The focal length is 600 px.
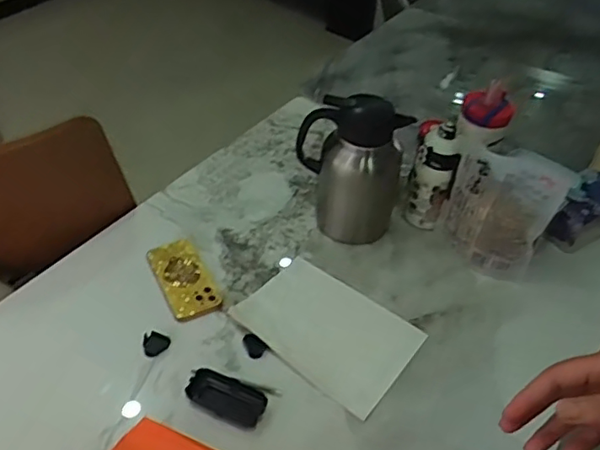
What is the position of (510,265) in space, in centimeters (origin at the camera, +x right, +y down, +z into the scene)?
(36.8, 7.1, 105.3)

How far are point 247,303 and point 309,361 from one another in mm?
136

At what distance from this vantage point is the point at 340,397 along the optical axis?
87.7cm

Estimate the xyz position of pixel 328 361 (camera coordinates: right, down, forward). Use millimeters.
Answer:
(43, 208, 915)

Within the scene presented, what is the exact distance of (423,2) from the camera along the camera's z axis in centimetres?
221.7

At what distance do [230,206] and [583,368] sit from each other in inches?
32.33

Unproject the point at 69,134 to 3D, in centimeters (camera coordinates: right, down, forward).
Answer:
(-36.3, -14.3, 95.0)

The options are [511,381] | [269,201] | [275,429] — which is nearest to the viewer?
[275,429]

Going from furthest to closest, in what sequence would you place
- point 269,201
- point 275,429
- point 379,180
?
point 269,201 → point 379,180 → point 275,429

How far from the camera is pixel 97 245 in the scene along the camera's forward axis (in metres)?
1.062

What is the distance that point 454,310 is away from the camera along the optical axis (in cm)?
101.0

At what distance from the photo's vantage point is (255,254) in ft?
3.540

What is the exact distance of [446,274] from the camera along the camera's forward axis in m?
1.073

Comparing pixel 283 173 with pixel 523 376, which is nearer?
pixel 523 376

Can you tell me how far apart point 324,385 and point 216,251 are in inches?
12.83

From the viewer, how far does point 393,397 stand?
88.5 cm

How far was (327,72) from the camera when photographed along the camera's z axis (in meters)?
1.646

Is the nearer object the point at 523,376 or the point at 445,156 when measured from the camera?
the point at 523,376

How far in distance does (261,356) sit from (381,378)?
0.602 ft

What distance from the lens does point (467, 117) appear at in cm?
106.3

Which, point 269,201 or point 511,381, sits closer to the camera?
point 511,381

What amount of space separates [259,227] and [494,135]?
0.459m

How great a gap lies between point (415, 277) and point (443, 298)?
6.3 cm
